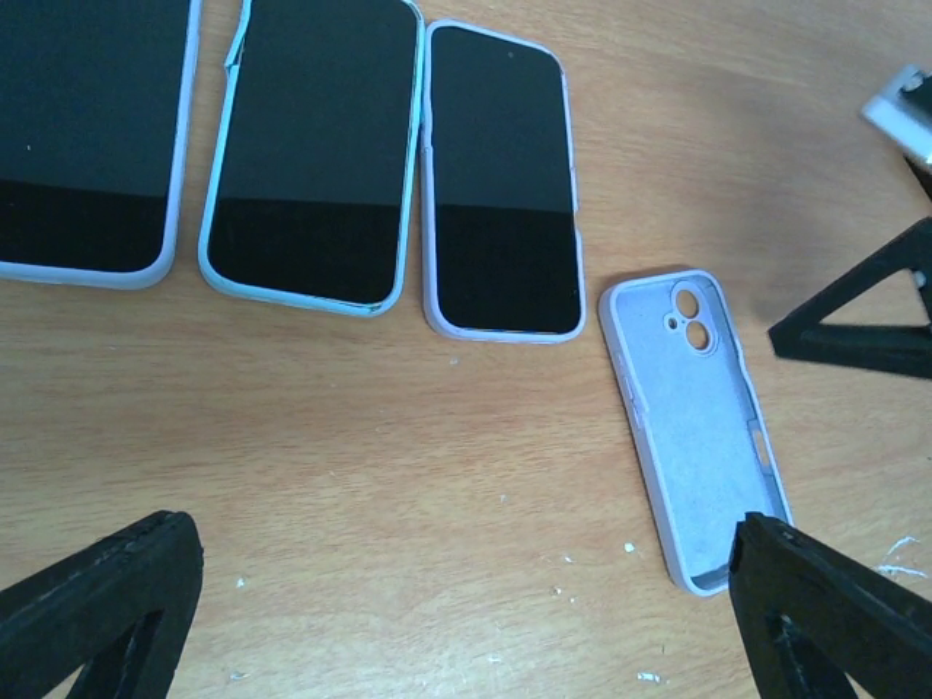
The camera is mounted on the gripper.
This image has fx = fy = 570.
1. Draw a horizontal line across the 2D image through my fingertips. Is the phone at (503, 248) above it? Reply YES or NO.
YES
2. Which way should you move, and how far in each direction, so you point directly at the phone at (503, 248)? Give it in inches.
Right: 0.6 inches, then up: 0.0 inches
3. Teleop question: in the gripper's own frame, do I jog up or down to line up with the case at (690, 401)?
Down
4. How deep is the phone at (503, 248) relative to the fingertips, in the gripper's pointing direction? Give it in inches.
About 6.8 inches
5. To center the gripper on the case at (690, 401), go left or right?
Right
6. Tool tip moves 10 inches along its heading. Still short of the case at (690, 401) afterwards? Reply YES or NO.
NO
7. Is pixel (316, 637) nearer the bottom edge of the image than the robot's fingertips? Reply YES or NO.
YES
